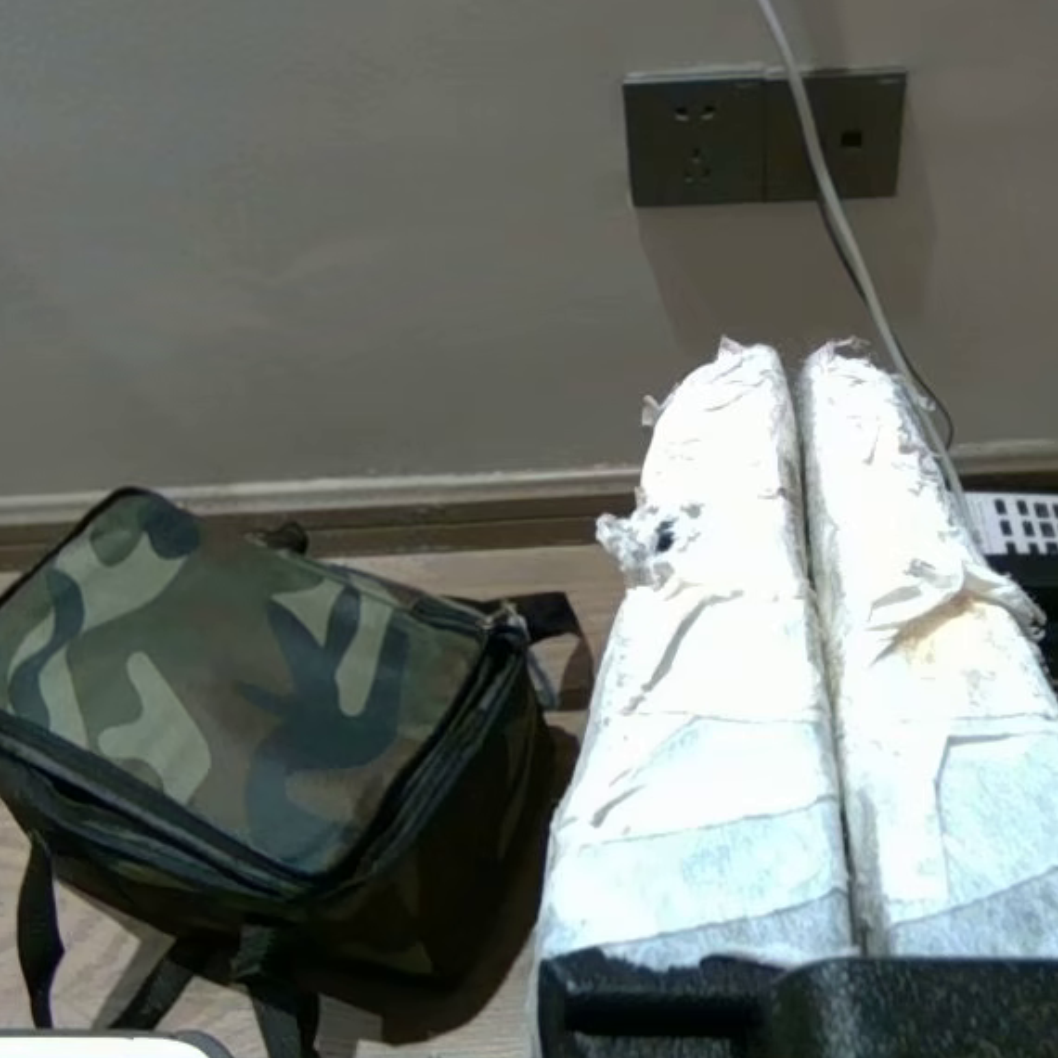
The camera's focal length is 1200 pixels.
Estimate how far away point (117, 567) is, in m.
0.76
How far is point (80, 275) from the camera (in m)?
0.82
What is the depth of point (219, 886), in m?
0.62
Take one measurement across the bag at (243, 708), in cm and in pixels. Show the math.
Actual span ~ 29.4 cm
Edge pixels: (168, 1007), (284, 545)
Span in pixels = sqrt((284 - 168)**2 + (1007 - 545)**2) = 476 px
